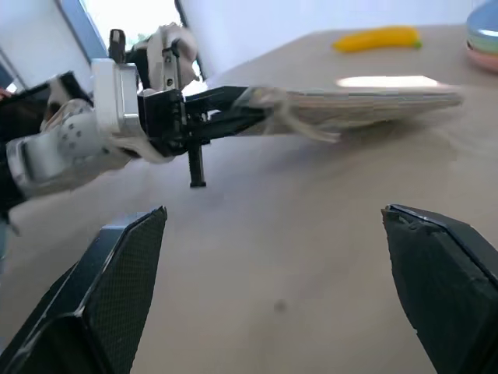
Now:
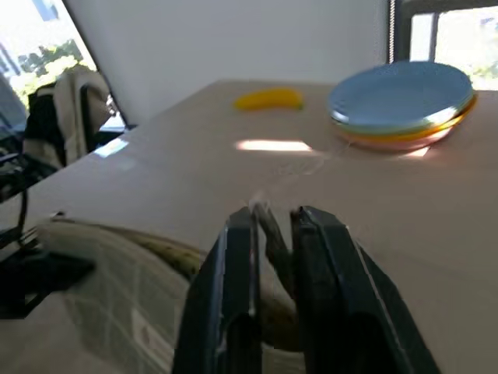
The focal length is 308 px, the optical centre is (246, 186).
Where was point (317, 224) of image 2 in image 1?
on the gripper
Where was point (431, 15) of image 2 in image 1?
out of view
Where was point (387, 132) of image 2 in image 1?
out of view
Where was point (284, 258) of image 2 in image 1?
on the gripper
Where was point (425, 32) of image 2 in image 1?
out of view
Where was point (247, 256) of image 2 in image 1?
on the gripper
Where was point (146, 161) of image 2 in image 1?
hidden
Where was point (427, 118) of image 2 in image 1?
out of view
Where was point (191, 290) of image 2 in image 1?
on the gripper
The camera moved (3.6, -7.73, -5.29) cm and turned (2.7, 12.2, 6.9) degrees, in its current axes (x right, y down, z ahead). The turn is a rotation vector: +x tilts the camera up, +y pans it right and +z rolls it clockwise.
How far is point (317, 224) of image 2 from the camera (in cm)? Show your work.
Match in image 1: it moves with the camera, so can't triangulate
Depth: about 7.9 cm
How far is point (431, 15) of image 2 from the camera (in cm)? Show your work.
Match in image 1: out of view, so can't triangulate
Depth: about 73.7 cm
